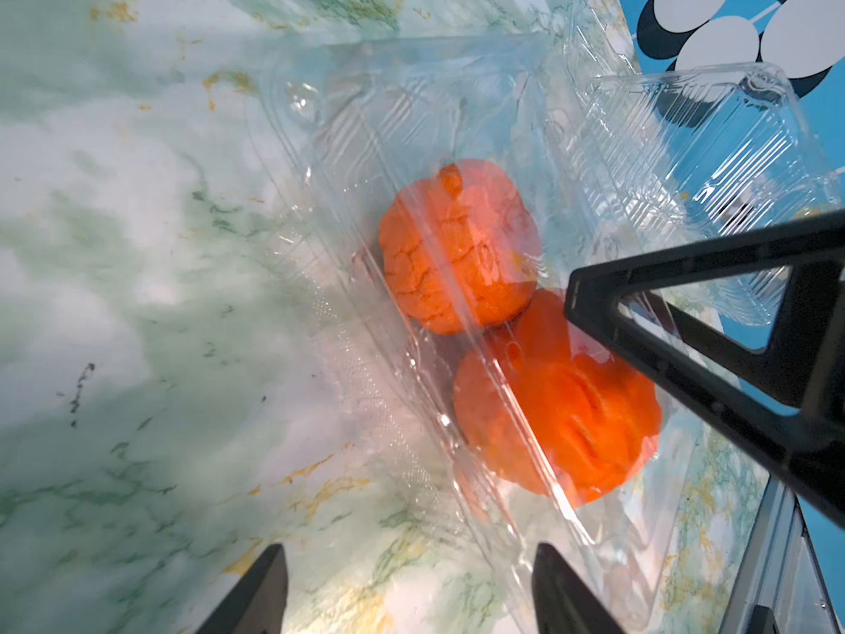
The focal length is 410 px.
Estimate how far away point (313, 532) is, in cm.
13.5
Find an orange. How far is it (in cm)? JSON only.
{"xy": [457, 228], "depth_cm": 14.2}
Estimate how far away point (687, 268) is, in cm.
11.0
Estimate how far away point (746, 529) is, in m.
0.384
